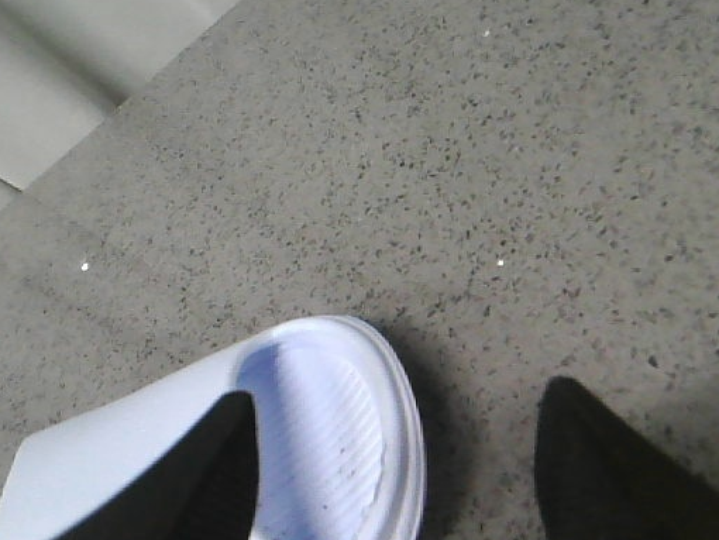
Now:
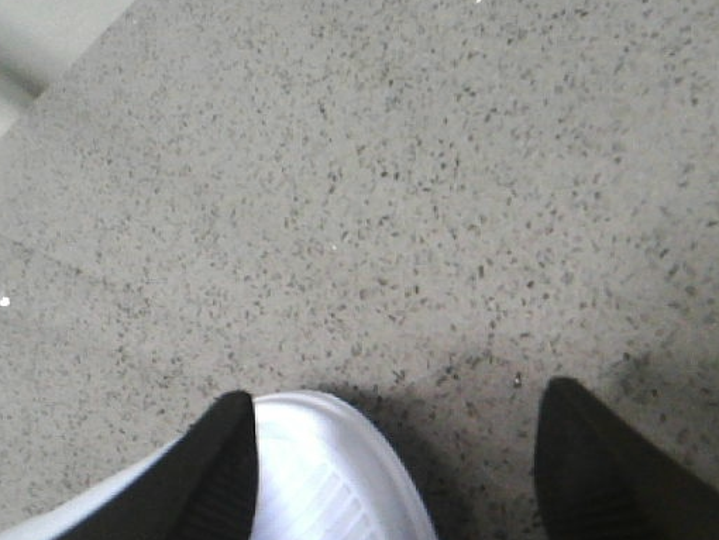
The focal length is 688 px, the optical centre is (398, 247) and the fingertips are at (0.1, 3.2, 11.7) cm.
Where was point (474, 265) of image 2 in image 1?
[463, 230]
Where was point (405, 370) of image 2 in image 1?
[405, 307]
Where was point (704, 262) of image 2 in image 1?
[625, 224]
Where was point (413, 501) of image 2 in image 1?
[407, 396]
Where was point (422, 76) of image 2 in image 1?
[437, 91]
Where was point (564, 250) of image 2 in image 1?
[529, 218]
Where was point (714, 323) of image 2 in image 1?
[626, 266]
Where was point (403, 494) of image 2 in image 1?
[401, 391]
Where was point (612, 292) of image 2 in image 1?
[559, 246]
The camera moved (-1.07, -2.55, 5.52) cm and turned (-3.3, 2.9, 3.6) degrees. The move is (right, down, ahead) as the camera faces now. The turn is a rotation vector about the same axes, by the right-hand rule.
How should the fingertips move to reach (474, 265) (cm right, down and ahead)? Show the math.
Same point in image 1: (463, 230)
Lens distortion: small
With the camera's turn undone = (463, 230) rotated by (3.3, -2.9, -3.6) degrees = (426, 187)
Shift in y = 187 - 265 = -78 px
Pixels from centre = 187 - 247 = -60 px
Depth = (focal length * move down - pixels from centre * move ahead) / shift = (688 * (-2.55) - (-60) * 5.52) / (-78) = (-1754.4 - (-331.2)) / (-78) = -1423.2 / (-78) = 18.2 cm
Right of the camera = (x - centre x) * depth / focal length = (474 - 398) * 18.2 / 688 = 2.0 cm
Down from the camera = (y - centre y) * depth / focal length = (265 - 247) * 18.2 / 688 = 0.5 cm
Offset = (right, down, depth) - fingertips = (2.0, 0.5, 18.2) - (0.1, 3.2, 11.7) = (1.9, -2.7, 6.5) cm
If I closed now, would that point be between the fingertips? no
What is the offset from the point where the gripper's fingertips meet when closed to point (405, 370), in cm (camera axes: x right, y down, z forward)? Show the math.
Same point in image 1: (405, 307)
Lens distortion: small
With the camera's turn undone = (405, 307) rotated by (3.3, -2.9, -3.6) degrees = (373, 268)
Shift in y = 268 - 370 = -102 px
Pixels from centre = 268 - 247 = 21 px
Depth = (focal length * move down - pixels from centre * move ahead) / shift = (688 * (-2.55) - 21 * 5.52) / (-102) = (-1754.4 - 115.92) / (-102) = -1870.32 / (-102) = 18.3 cm
Right of the camera = (x - centre x) * depth / focal length = (405 - 398) * 18.3 / 688 = 0.2 cm
Down from the camera = (y - centre y) * depth / focal length = (370 - 247) * 18.3 / 688 = 3.3 cm
Offset = (right, down, depth) - fingertips = (0.2, 3.3, 18.3) - (0.1, 3.2, 11.7) = (0.1, 0.1, 6.6) cm
If I closed now, would that point be between the fingertips? no
